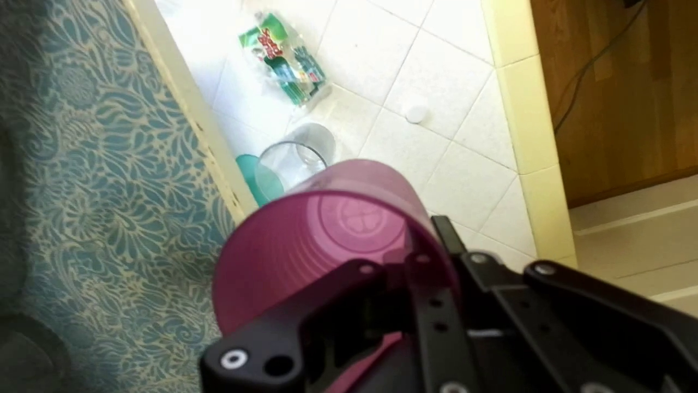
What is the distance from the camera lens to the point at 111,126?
0.21m

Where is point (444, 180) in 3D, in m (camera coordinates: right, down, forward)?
(0.135, -0.026, 0.588)

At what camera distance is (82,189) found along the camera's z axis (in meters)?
0.22

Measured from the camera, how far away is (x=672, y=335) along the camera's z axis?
3.66 inches

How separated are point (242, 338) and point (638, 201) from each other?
1702mm

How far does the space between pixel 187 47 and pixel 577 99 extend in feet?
4.30

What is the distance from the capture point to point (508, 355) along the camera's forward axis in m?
0.09

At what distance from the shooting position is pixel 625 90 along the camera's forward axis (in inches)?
53.24

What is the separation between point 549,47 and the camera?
131.7 centimetres

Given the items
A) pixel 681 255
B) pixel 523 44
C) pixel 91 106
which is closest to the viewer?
pixel 91 106

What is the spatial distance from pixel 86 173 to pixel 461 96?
446mm

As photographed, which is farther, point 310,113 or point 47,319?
point 310,113

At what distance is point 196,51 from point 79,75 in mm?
382

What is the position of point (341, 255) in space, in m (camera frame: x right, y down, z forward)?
(-0.005, 0.029, 0.204)

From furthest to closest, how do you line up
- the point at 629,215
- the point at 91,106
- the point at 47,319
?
the point at 629,215 > the point at 47,319 > the point at 91,106

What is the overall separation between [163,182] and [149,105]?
0.04 metres

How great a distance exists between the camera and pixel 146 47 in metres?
0.19

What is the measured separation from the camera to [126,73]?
0.20 meters

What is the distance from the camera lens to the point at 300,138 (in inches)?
18.35

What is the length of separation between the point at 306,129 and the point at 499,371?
0.47 metres

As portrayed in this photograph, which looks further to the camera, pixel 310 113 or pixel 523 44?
pixel 310 113

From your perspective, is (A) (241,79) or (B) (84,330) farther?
(A) (241,79)

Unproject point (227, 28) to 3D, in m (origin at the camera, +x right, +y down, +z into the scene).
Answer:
(-0.164, -0.224, 0.527)
